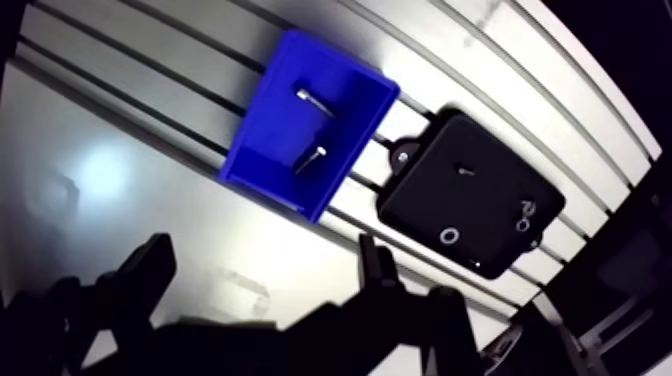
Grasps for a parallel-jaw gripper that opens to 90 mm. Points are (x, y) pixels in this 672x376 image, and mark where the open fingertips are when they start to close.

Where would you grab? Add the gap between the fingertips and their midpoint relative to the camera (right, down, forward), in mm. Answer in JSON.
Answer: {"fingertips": [[508, 226], [538, 197]], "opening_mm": 53, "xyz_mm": [237, 17, 432]}

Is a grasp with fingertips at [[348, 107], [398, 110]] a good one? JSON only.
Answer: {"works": true}

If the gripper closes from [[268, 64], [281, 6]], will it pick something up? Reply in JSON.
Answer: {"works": false, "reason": "finger_hits_object"}

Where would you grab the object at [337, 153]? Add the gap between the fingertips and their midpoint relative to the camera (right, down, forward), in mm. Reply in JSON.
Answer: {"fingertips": [[323, 134], [375, 157]], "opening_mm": 53, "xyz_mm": [16, -48, 351]}

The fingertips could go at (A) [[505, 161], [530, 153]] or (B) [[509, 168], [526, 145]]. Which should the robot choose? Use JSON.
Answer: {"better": "B", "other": "off_balance"}

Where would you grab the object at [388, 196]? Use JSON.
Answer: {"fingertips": [[508, 164], [522, 146]]}

